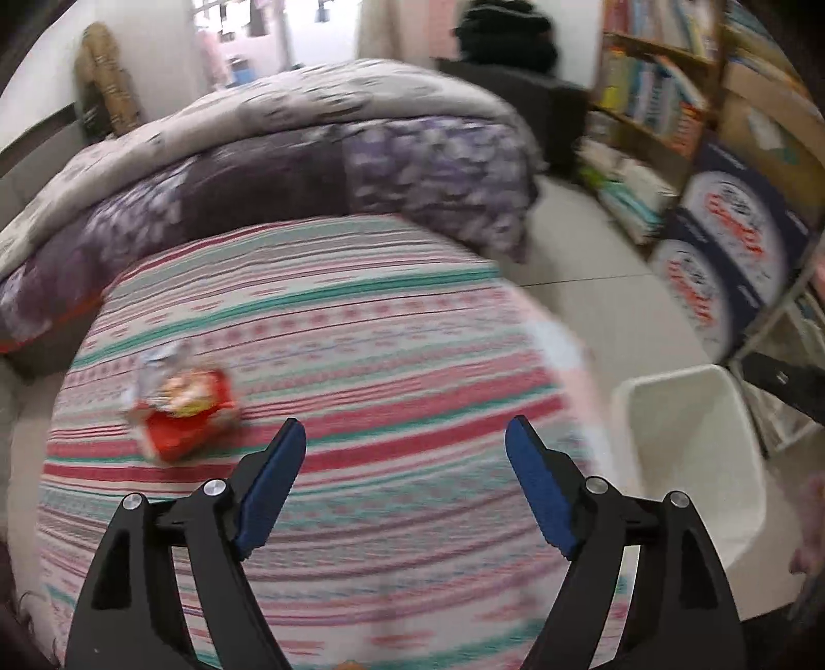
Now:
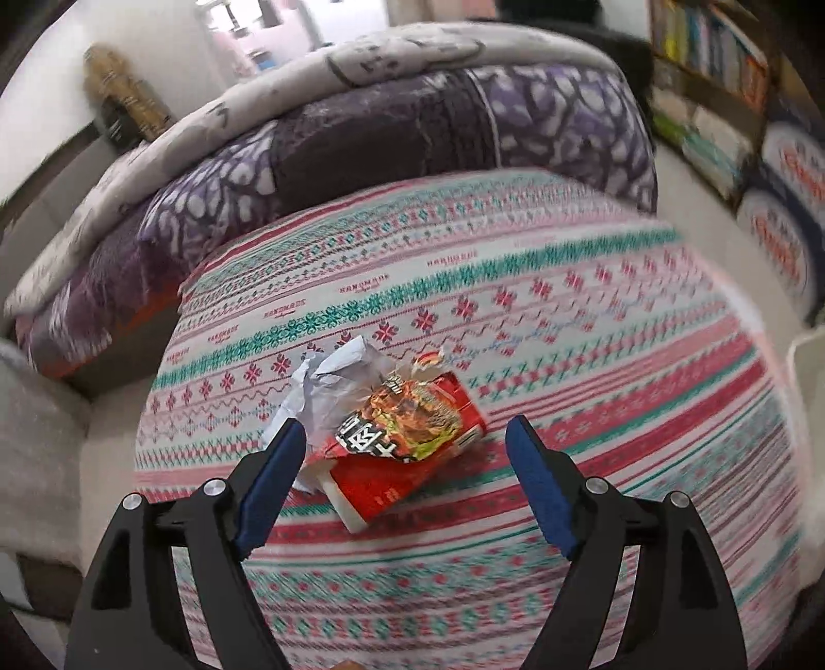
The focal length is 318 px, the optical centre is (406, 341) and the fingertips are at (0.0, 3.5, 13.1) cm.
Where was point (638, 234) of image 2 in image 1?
[448, 273]
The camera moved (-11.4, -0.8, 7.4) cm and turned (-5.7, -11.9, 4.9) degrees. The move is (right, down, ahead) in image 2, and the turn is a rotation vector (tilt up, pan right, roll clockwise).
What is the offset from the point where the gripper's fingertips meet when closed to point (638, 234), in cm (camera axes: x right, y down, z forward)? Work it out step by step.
In image 1: (448, 273)
Lens distortion: too large to triangulate
Depth ≈ 21.8 cm
Right of the camera ≈ 20.9 cm
Down from the camera ≈ -9.6 cm
From the fingertips = (right, down, depth) - fingertips = (20.9, -9.6, 21.8) - (0.0, 3.5, 13.1) = (20.9, -13.1, 8.7) cm
Would the fingertips close on that exact spot? no
